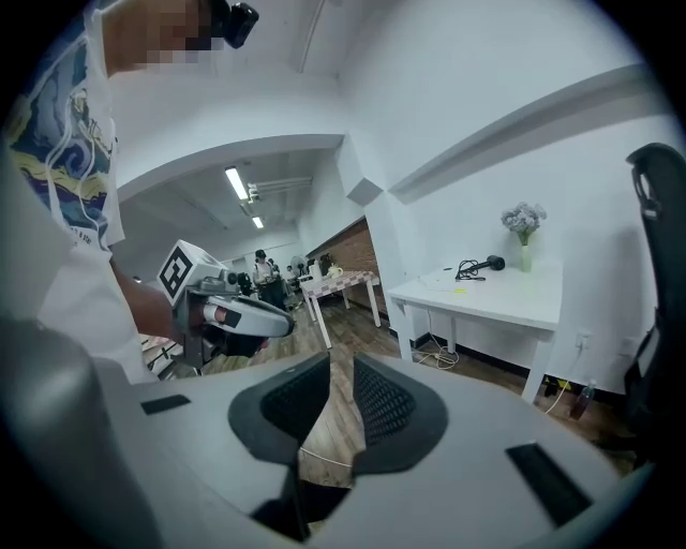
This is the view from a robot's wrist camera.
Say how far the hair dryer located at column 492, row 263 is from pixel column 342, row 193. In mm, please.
2044 mm
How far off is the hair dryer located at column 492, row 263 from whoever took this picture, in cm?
72.6 cm
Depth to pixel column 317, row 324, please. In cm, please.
280.0 cm
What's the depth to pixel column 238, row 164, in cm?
215.7 cm
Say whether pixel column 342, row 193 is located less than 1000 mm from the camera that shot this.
no
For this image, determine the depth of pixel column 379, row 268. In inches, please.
68.9 in
